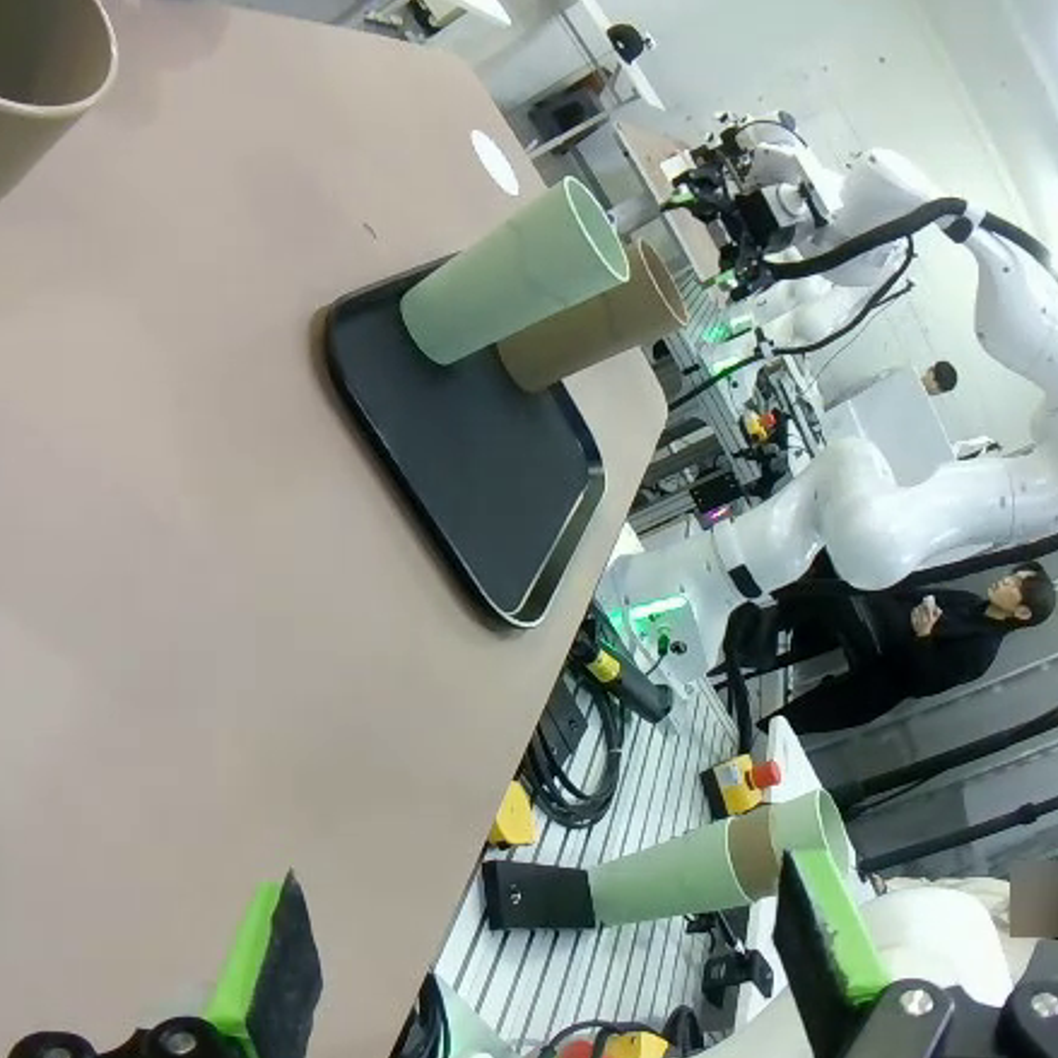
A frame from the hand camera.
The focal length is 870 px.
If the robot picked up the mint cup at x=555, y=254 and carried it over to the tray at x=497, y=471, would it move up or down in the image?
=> Down
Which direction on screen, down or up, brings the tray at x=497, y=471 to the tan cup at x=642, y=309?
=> Up
